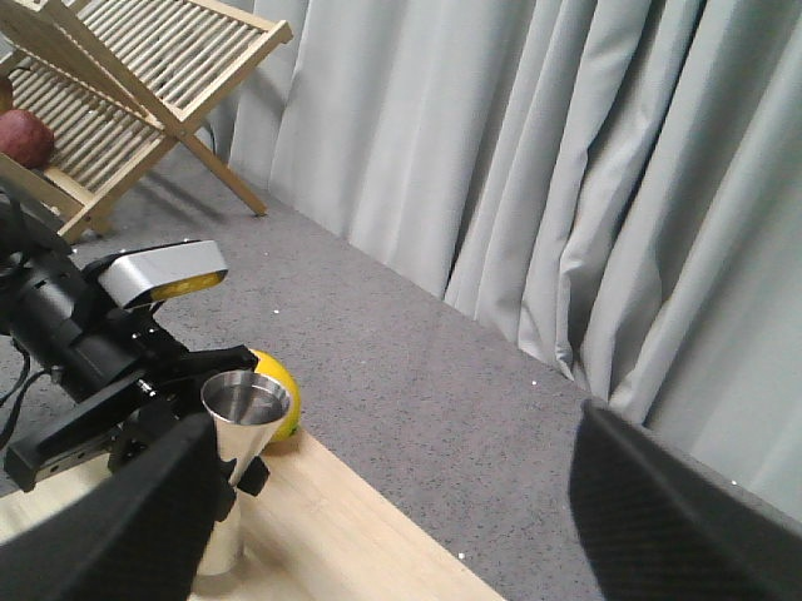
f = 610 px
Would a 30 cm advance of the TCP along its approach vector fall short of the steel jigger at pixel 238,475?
Nope
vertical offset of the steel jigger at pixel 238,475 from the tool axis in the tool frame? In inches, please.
5.7 in down
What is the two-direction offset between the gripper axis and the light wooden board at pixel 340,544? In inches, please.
1.6 in to the left, 9.5 in down
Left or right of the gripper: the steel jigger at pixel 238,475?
Left
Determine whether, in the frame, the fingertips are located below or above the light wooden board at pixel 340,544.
Above
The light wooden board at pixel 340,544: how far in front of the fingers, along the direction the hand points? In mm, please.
Around 236 mm
